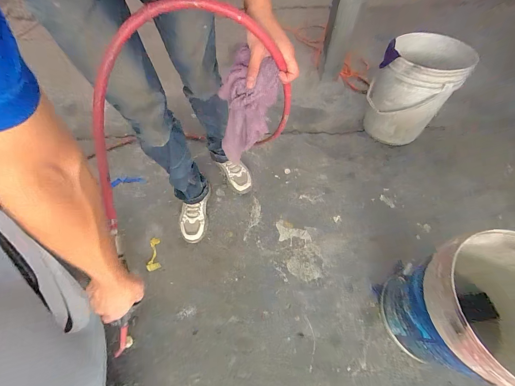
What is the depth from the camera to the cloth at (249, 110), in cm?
49.1
